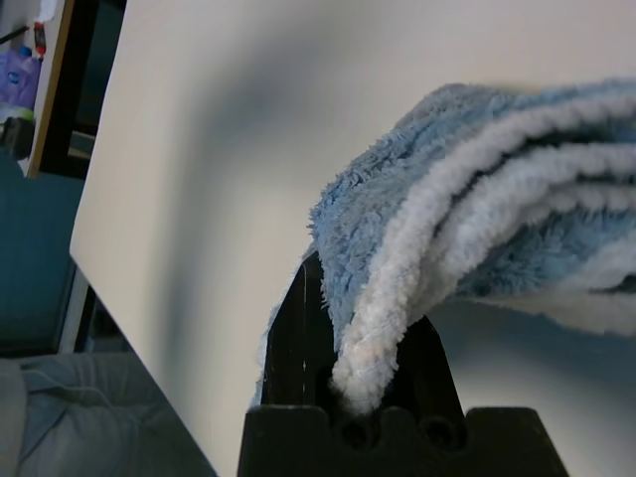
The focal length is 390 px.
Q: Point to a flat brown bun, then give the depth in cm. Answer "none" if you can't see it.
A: none
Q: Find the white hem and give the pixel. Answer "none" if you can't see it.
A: (x=397, y=298)
